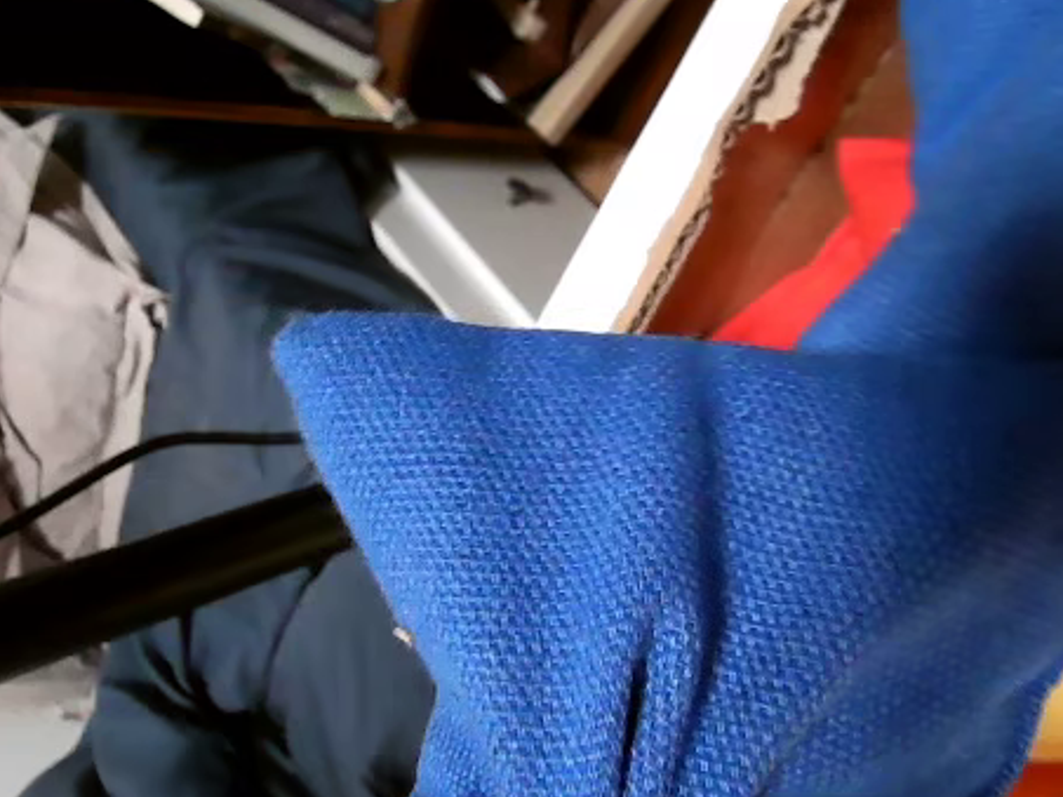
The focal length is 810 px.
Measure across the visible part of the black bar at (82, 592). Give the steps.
Real size ≈ 2.2 cm
Edge pixels: (71, 563), (101, 642)
Size in the image = sqrt((101 - 71)^2 + (642 - 563)^2) = 85 px
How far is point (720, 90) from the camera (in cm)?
22.1
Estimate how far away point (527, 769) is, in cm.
6.9
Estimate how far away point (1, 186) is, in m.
0.692
